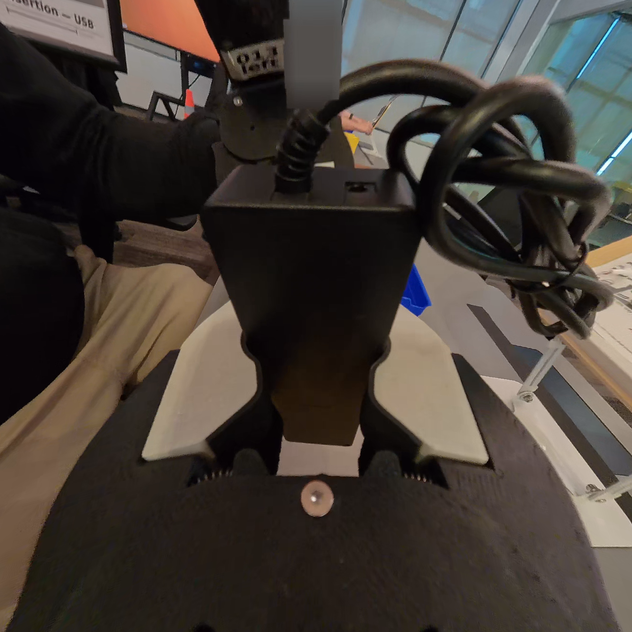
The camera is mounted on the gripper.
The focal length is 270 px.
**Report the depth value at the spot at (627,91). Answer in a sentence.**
Measured from the camera, the spot at (627,91) is 3.99 m away.

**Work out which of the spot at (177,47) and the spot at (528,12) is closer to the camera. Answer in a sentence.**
Of the spot at (177,47) and the spot at (528,12), the camera is closer to the spot at (177,47).

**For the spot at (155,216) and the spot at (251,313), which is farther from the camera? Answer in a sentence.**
Of the pair the spot at (155,216) and the spot at (251,313), the one farther out is the spot at (155,216).

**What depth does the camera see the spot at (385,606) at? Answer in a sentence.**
From where the picture was taken, the spot at (385,606) is about 0.04 m away.

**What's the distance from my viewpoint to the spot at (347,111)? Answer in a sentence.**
From where the picture was taken, the spot at (347,111) is about 3.93 m away.

